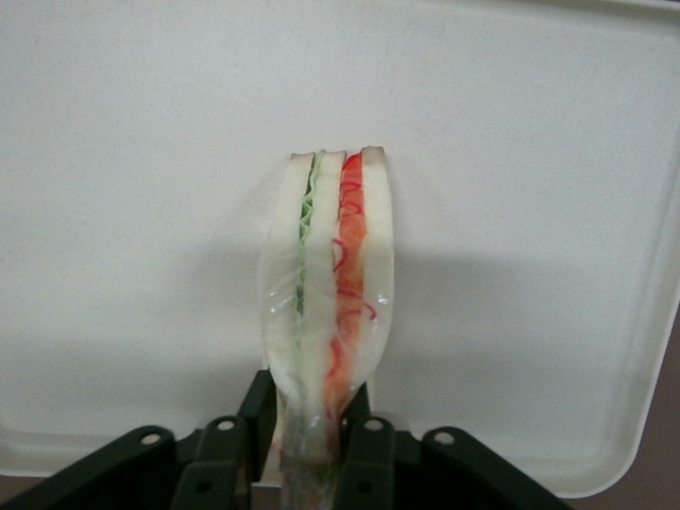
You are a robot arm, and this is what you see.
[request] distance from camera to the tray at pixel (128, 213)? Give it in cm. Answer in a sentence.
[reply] The tray at pixel (128, 213) sits 20.2 centimeters from the camera.
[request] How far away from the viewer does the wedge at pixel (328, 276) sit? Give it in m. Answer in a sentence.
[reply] Looking through the camera, the wedge at pixel (328, 276) is about 0.145 meters away.
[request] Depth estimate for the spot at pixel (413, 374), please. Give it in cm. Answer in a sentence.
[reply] The camera is separated from the spot at pixel (413, 374) by 22.9 centimeters.
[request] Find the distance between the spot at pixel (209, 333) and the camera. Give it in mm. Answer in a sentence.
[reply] The distance from the camera to the spot at pixel (209, 333) is 217 millimeters.
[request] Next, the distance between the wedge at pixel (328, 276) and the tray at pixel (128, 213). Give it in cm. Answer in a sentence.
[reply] The Euclidean distance from the wedge at pixel (328, 276) to the tray at pixel (128, 213) measures 11.9 centimeters.
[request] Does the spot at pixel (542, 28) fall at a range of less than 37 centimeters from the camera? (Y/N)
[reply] Y
